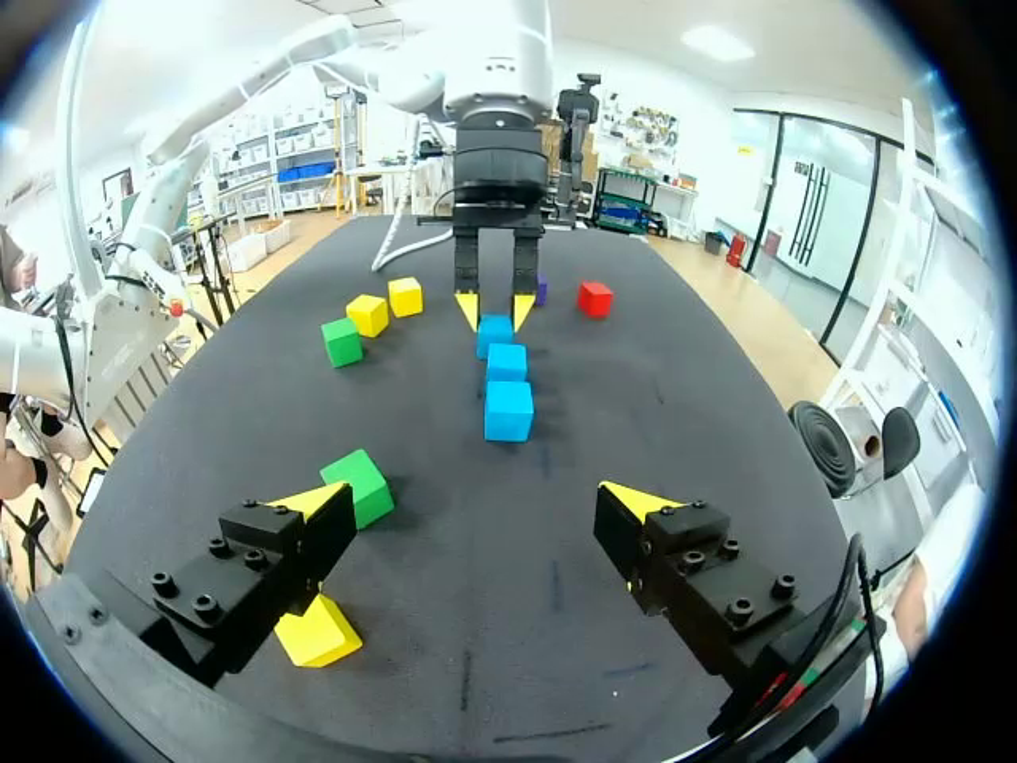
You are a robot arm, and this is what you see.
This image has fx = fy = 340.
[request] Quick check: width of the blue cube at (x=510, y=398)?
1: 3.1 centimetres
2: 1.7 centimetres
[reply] 1
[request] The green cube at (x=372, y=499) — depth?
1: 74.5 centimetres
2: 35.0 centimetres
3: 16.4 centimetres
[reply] 3
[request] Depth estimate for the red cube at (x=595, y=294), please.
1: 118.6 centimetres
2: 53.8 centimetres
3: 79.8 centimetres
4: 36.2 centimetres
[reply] 4
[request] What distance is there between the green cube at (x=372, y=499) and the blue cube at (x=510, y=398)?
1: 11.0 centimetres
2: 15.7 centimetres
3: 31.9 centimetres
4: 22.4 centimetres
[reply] 1
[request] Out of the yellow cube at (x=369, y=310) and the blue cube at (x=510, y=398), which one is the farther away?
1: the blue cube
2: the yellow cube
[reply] 2
